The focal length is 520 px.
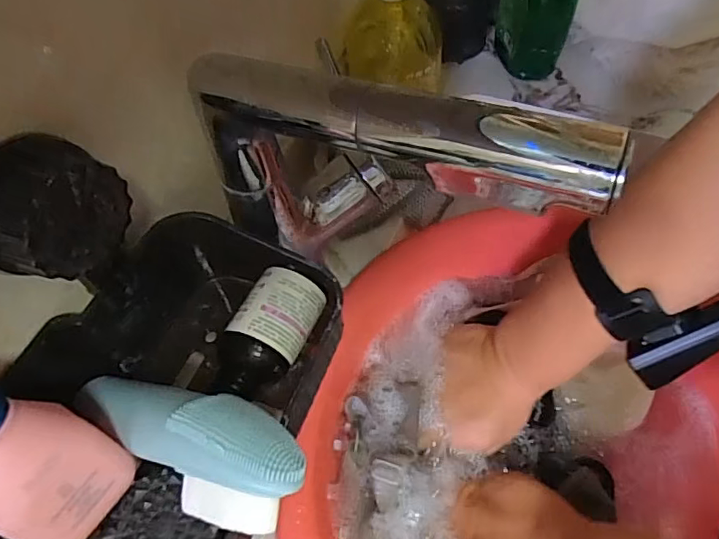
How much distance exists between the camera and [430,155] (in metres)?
0.204

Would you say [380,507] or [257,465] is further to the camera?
[380,507]

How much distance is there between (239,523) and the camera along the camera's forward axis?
0.231 metres

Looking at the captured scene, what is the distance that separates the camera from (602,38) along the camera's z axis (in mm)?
486

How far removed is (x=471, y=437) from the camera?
375 millimetres

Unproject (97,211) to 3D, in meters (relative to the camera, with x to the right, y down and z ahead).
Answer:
(-0.106, -0.025, 0.233)

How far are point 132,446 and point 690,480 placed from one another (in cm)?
37.2

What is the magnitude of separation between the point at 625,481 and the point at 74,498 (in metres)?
0.355

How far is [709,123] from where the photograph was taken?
225 millimetres

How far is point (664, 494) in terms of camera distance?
0.372m

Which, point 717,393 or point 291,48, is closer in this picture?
point 717,393

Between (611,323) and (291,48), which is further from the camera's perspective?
(291,48)

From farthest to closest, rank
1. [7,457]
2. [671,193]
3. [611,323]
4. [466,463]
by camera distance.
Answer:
[466,463] → [611,323] → [671,193] → [7,457]

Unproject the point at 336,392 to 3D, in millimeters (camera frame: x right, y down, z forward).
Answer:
(-14, 87, 388)

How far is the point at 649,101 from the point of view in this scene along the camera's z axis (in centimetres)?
47.5

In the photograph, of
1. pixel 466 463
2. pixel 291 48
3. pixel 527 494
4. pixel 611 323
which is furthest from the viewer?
pixel 291 48

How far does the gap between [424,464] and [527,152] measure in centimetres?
25.9

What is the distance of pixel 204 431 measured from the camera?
9.00 inches

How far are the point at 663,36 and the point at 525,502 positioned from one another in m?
0.423

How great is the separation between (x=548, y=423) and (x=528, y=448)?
3.0cm

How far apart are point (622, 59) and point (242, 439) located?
0.495 m

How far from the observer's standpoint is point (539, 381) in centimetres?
35.6

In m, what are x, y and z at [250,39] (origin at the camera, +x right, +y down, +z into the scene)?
(-0.126, -0.275, 0.624)
